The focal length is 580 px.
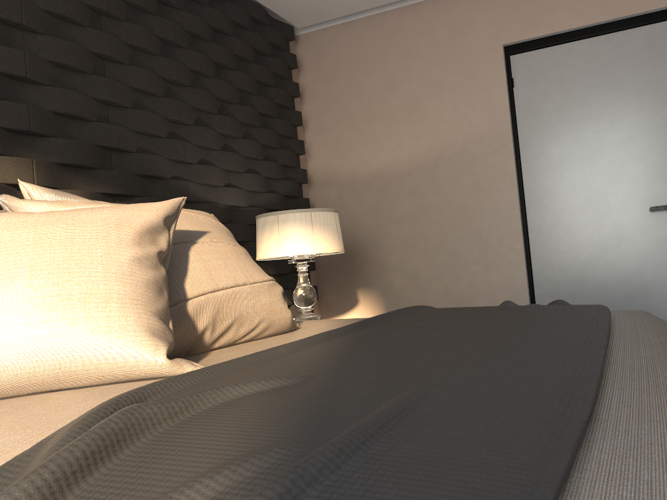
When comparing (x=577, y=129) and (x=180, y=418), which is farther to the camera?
(x=577, y=129)

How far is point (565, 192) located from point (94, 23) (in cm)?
262

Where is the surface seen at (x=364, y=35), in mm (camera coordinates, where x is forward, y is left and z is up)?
(3989, -217, 1473)

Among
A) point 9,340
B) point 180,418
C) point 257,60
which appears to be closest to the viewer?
point 180,418

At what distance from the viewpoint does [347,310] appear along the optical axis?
4079 millimetres

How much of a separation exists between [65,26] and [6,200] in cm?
132

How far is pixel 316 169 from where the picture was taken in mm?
4182

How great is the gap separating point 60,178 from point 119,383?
4.97 ft

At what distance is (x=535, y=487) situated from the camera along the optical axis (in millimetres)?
457

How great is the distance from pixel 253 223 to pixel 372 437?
2.92 m

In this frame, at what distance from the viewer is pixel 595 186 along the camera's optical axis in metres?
3.33

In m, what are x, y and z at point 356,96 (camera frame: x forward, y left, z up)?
(4.02, -0.16, 1.06)

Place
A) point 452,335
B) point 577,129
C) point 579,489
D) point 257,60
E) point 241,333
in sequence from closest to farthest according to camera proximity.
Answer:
point 579,489, point 452,335, point 241,333, point 577,129, point 257,60

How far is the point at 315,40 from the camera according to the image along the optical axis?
13.7ft

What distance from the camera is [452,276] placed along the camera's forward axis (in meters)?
3.71

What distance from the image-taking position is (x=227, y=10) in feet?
11.3

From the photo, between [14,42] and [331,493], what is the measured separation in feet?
7.71

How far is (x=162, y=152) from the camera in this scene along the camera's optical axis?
2.87 m

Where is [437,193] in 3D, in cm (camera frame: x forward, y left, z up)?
(375, -67, 37)

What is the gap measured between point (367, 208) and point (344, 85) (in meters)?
0.88

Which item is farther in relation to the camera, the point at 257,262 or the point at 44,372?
the point at 257,262

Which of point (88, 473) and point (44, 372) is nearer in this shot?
point (88, 473)

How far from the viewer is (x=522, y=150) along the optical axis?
11.6 ft
